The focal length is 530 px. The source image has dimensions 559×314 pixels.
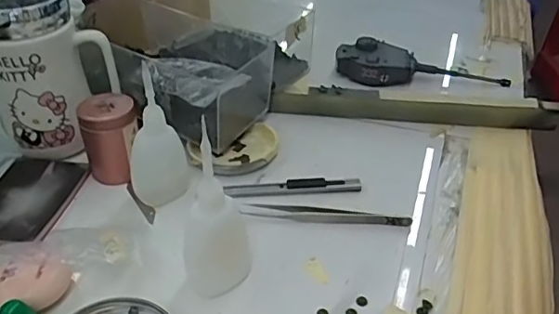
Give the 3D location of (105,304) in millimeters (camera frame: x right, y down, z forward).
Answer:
(-111, 94, 337)

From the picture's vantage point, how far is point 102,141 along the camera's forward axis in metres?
0.428

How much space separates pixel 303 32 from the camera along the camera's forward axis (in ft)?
1.907

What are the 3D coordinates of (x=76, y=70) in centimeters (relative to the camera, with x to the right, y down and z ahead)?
(-17.5, -7.5, 45.7)

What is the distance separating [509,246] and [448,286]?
5.9cm

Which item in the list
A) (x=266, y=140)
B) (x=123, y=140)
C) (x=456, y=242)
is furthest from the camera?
(x=266, y=140)

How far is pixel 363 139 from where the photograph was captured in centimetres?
52.1

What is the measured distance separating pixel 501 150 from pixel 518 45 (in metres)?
0.253

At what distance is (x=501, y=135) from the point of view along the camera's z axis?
0.509 meters

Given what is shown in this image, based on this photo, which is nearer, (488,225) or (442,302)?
(442,302)

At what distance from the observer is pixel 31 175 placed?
1.465 ft

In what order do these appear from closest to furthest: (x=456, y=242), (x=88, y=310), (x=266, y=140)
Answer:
(x=88, y=310), (x=456, y=242), (x=266, y=140)

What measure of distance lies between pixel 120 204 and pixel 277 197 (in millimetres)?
129

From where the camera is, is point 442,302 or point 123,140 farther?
point 123,140

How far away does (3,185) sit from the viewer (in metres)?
0.436

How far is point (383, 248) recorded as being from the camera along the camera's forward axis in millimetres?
392

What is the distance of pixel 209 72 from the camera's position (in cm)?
50.9

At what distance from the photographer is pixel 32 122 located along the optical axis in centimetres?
44.2

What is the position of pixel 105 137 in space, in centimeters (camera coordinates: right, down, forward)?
(-14.0, -1.6, 42.5)

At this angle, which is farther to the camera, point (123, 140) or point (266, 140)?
point (266, 140)

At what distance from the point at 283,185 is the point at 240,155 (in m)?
0.062

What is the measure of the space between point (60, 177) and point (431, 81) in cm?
40.1

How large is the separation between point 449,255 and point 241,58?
26.1cm
